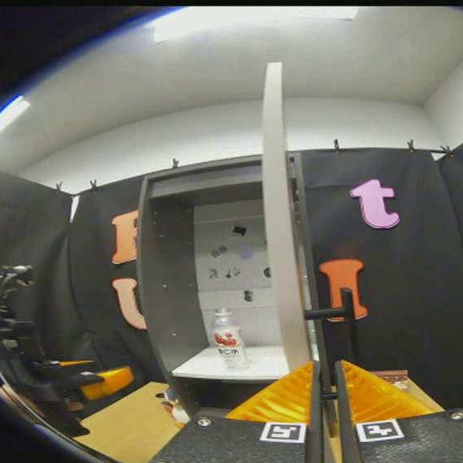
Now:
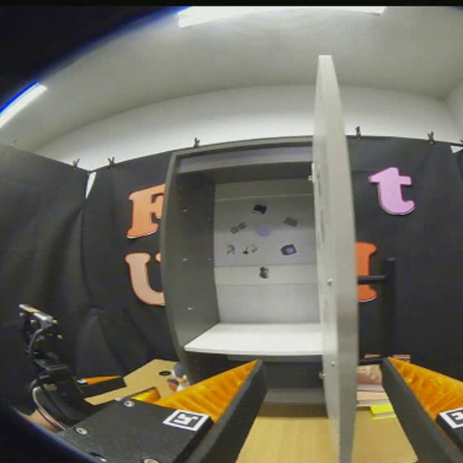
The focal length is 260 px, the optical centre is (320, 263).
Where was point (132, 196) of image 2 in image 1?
[115, 220]
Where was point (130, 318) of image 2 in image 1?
[123, 343]
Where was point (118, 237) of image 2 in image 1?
[104, 263]
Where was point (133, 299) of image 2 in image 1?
[124, 325]
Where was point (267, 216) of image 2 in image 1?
[247, 238]
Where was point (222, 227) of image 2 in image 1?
[203, 251]
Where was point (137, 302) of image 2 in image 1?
[128, 327]
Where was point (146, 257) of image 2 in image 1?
[132, 282]
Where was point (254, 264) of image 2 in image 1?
[238, 288]
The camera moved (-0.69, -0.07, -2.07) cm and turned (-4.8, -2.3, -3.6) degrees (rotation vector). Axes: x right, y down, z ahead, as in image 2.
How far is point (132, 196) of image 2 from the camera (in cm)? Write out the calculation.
Match in image 1: (115, 220)
Lens distortion: too large to triangulate
Depth ≈ 59.6 cm
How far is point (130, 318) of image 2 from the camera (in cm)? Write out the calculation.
Match in image 1: (123, 343)
Lens distortion: too large to triangulate
Depth ≈ 59.5 cm
